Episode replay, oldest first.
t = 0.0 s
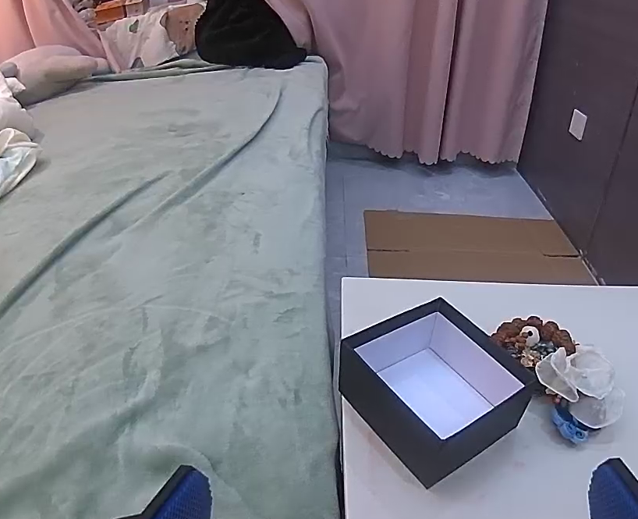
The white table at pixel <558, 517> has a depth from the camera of 284 millimeters.
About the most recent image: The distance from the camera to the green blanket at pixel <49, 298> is 516 millimeters.
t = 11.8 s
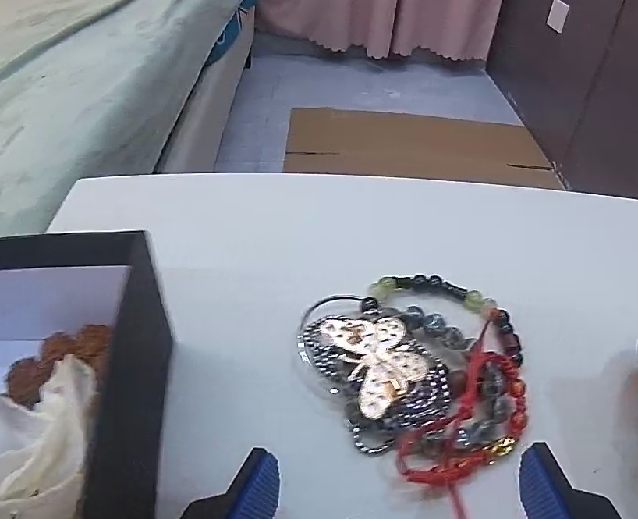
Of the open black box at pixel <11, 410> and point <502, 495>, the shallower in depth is the open black box at pixel <11, 410>.
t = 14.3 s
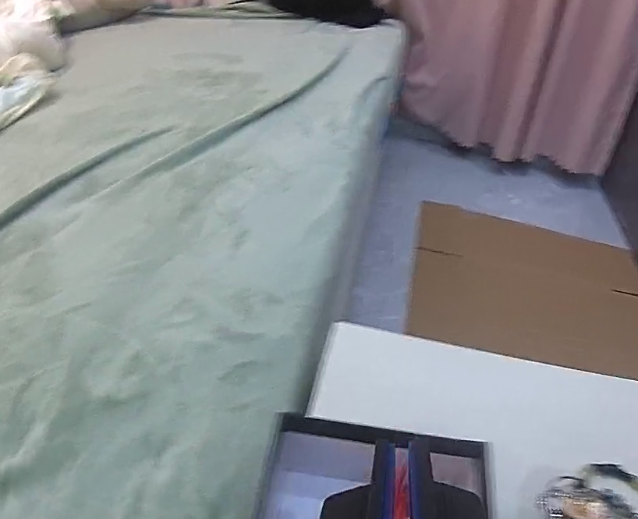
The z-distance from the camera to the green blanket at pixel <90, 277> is 389 millimeters.
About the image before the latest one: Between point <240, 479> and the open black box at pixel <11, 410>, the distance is 90 millimeters.
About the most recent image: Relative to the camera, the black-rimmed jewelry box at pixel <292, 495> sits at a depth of 214 millimeters.
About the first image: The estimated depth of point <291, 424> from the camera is 373 millimeters.
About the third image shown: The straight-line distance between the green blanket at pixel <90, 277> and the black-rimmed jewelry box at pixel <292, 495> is 276 millimeters.
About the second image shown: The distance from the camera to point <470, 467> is 155 millimeters.
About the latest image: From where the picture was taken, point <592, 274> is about 1184 millimeters away.
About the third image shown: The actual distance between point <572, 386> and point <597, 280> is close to 1018 millimeters.
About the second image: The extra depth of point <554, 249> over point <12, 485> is 134 millimeters.
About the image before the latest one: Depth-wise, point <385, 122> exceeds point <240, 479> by 1187 millimeters.
